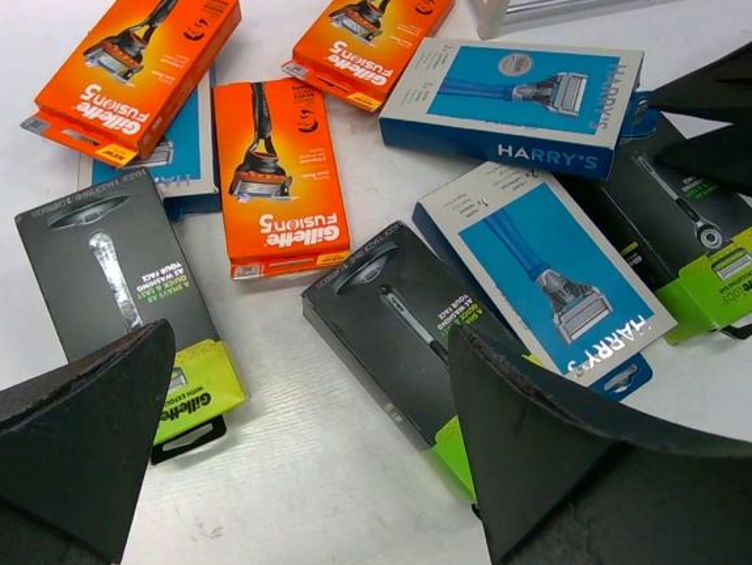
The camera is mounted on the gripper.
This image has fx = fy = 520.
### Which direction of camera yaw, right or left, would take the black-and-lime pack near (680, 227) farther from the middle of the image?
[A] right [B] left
B

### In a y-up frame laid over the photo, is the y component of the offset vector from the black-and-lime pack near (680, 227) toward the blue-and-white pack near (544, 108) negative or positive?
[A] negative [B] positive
B

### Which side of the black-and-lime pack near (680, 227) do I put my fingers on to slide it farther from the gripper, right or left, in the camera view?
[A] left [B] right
A

